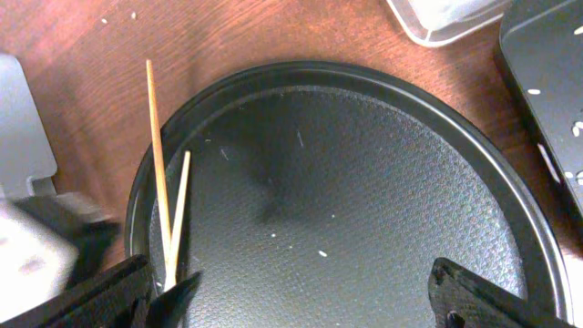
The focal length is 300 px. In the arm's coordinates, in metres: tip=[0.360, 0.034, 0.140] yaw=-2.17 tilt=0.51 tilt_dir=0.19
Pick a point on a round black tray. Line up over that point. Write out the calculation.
Round black tray: at (352, 185)
Spot straight below the gripper: (358, 195)
Error right in the picture ≈ -0.005 m
Error up in the picture ≈ 0.007 m
Picture right, in the arm's axes = (cos(yaw), sin(yaw)) = (cos(-2.17), sin(-2.17)) = (-0.564, -0.826)
Picture up, in the arm's axes = (-sin(yaw), cos(yaw)) = (0.826, -0.564)
Move = error right * picture right + error up * picture up = -0.005 * (-0.564, -0.826) + 0.007 * (0.826, -0.564) = (0.009, 0.000) m
Target = tip + move = (0.360, 0.034) + (0.009, 0.000) = (0.369, 0.034) m
Distance to move = sqrt(0.009^2 + 0.000^2) = 0.009 m
Lined up already (within 0.02 m)? 0.009 < 0.02, so yes
